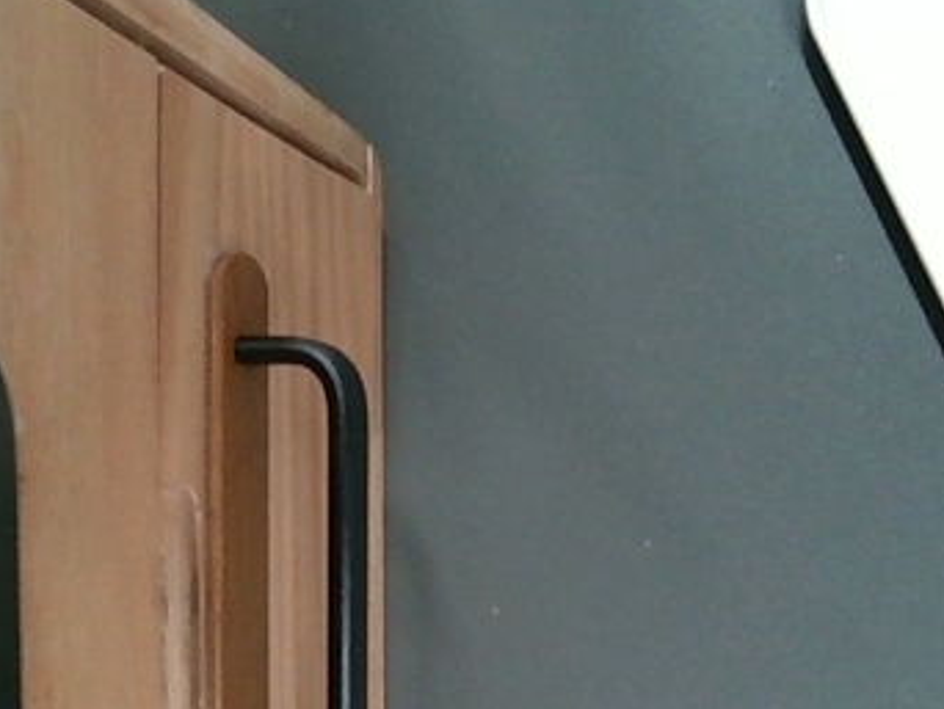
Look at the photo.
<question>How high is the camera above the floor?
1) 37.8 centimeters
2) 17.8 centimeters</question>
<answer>1)</answer>
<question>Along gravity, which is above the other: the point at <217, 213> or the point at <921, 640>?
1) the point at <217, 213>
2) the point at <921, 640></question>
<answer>1)</answer>
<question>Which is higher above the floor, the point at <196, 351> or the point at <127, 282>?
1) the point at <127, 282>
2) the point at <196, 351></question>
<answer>1)</answer>
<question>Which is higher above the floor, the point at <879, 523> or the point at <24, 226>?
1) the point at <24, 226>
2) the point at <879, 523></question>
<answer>1)</answer>
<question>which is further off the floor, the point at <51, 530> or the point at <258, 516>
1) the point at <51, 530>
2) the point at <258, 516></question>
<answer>1)</answer>
